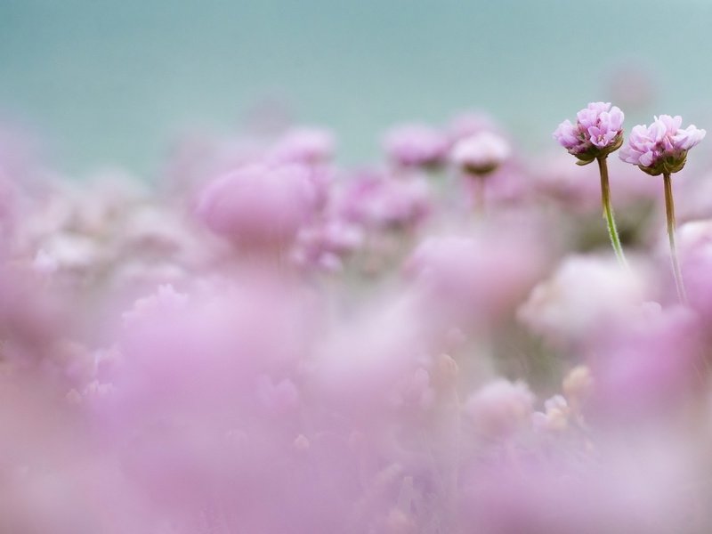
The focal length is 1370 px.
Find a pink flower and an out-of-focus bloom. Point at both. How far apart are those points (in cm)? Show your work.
Pink flower: pixel (261, 203), depth ≈ 22.7 cm
Out-of-focus bloom: pixel (477, 274), depth ≈ 22.4 cm
Offset in the image plane ≈ 3.8 cm
Depth offset = 22.7 − 22.4 = 0.3 cm
Distance = √(offset in the image plane² + depth offset²) = √(3.8² + 0.3²) = 3.8 cm
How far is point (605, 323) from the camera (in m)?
0.213
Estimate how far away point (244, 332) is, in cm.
19.7
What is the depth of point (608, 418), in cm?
20.1
